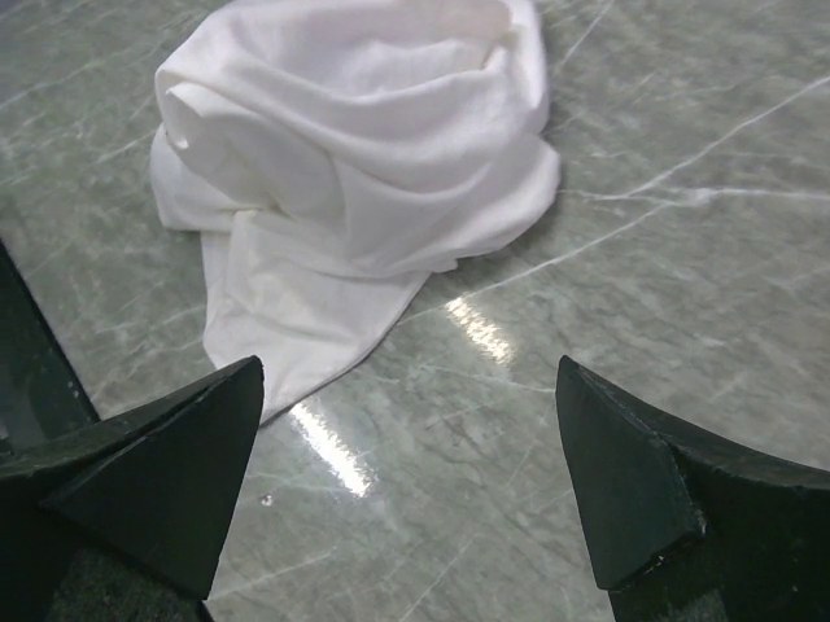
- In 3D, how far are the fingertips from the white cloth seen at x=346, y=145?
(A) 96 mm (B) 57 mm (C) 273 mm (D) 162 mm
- D
